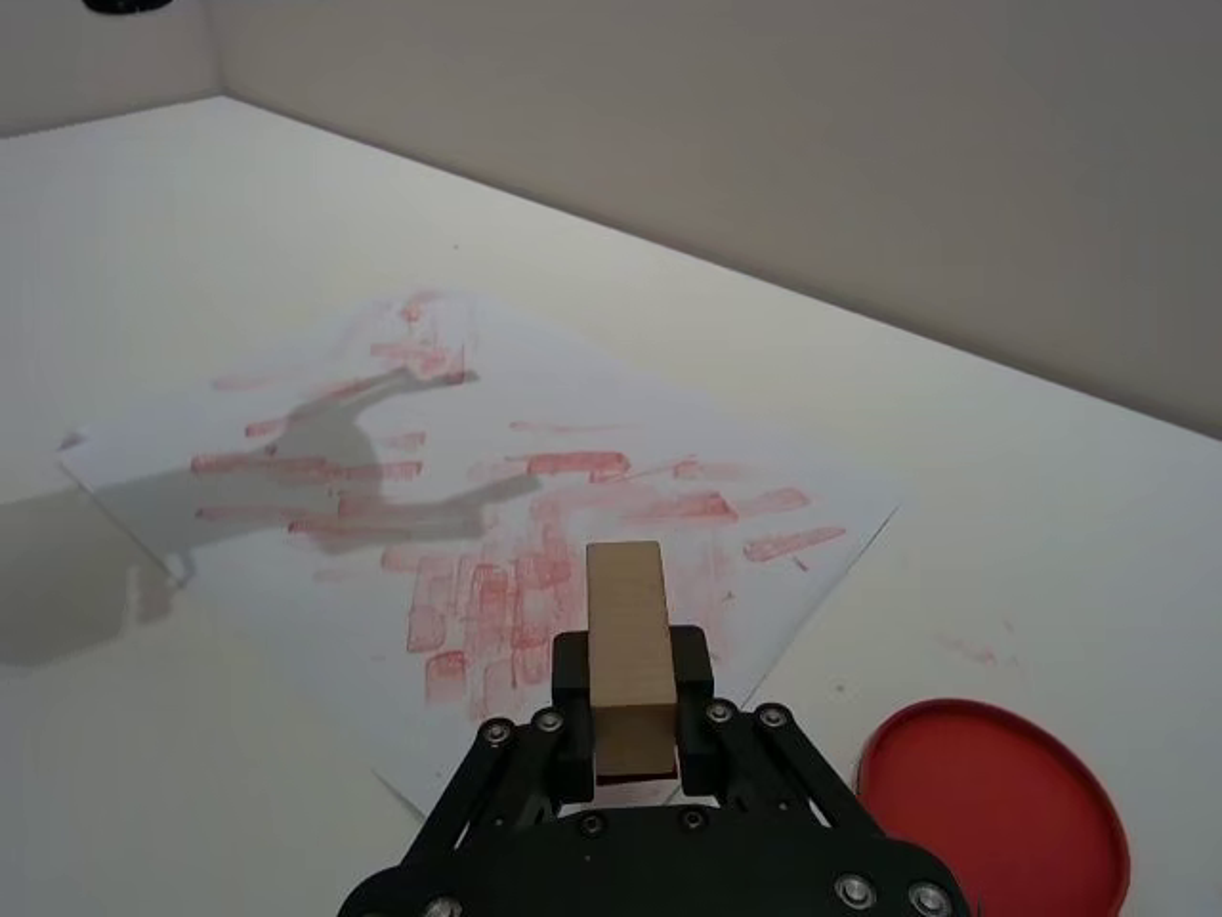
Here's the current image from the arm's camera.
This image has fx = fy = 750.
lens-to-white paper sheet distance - 11.2 inches
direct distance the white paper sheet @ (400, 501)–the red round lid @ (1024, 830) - 8.8 inches
